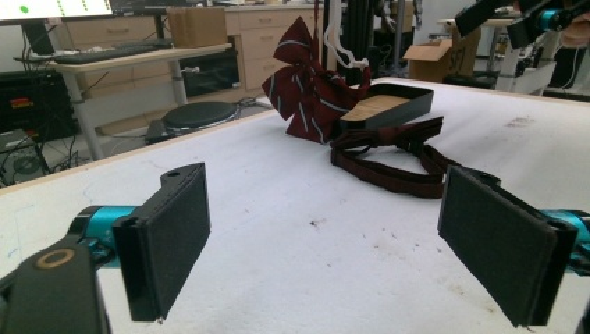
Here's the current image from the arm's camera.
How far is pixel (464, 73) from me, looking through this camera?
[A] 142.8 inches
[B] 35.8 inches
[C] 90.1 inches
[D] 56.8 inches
C

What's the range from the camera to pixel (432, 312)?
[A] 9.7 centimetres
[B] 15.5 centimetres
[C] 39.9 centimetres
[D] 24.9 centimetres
B

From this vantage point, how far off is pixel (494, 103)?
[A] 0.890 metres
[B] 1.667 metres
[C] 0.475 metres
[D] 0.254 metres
C

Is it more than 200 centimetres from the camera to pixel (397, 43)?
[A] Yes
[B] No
A

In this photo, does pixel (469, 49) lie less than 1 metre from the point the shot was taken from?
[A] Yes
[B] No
B

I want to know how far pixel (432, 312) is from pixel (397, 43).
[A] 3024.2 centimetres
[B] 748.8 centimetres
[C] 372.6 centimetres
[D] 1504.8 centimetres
C

